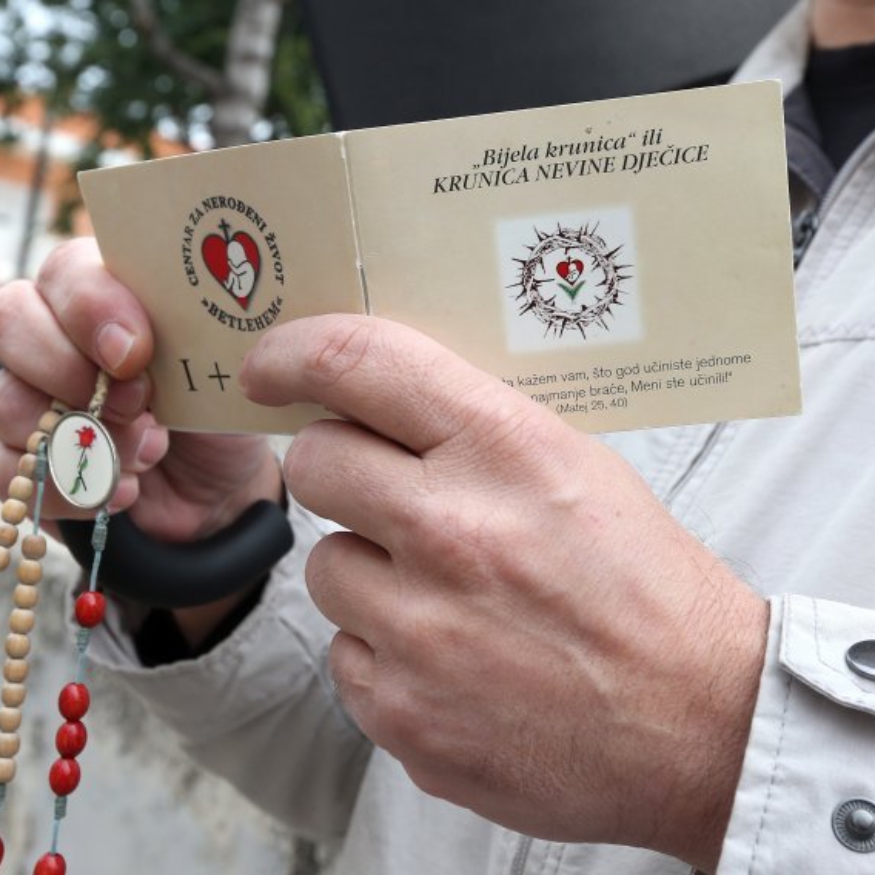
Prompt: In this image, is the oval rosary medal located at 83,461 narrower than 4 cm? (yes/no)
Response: Yes

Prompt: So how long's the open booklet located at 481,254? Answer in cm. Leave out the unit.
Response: 17.0

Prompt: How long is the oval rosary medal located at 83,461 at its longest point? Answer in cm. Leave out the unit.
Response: 2.8

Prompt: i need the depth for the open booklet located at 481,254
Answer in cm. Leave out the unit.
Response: 47.0

